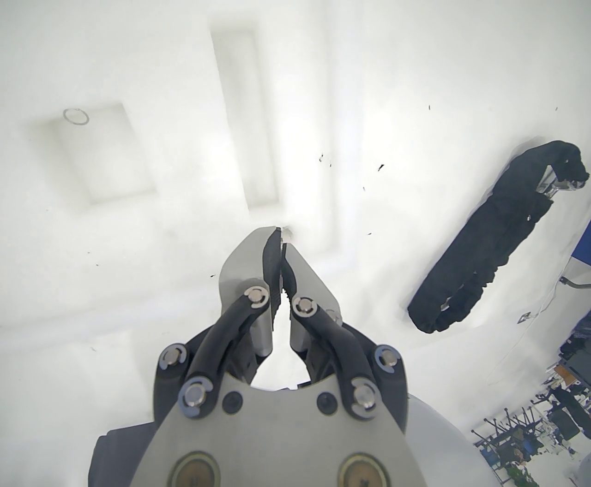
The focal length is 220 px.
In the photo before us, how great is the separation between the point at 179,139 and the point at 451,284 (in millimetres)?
303

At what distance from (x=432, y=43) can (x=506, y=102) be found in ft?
0.329

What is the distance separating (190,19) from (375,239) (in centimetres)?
21.0

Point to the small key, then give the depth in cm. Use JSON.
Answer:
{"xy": [289, 234], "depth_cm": 18.9}

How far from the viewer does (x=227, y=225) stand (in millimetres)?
171

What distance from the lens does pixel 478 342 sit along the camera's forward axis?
1892 mm

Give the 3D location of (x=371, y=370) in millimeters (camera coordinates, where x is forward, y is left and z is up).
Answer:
(67, -28, -38)

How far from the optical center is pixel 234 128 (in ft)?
0.461

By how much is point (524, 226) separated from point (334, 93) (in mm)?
280

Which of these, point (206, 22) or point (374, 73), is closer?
point (206, 22)

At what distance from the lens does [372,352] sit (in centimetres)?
7.5

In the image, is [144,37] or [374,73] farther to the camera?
[374,73]

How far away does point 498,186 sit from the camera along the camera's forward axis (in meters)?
0.214

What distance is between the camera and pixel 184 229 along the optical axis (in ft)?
0.539

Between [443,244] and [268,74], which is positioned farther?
[443,244]

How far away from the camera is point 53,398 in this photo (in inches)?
8.48

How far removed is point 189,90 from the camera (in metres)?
0.124

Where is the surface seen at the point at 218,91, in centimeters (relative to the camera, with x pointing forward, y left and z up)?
(12.9, 3.8, 9.4)
